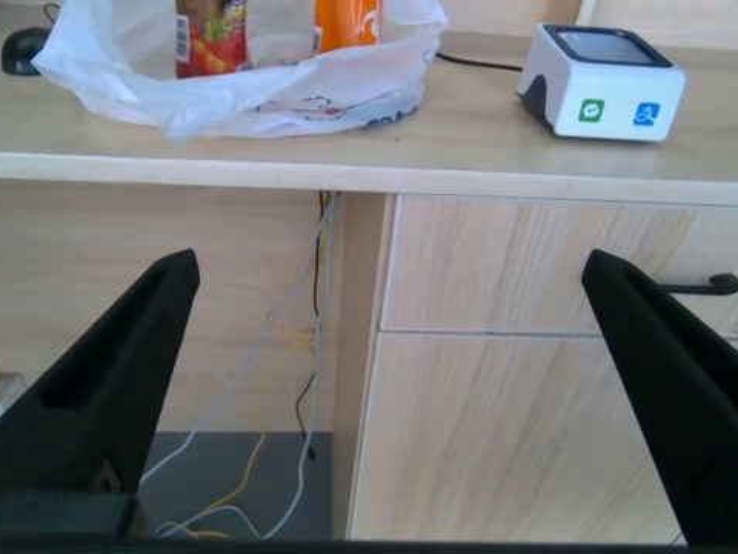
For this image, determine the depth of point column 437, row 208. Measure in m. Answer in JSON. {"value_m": 0.375}
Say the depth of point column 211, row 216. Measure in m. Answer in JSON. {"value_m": 0.853}
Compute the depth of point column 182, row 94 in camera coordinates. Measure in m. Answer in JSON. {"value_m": 0.291}
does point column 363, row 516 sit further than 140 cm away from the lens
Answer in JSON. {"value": false}
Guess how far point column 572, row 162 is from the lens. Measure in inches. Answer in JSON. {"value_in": 14.9}
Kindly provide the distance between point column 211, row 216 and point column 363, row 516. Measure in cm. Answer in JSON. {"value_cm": 53.5}
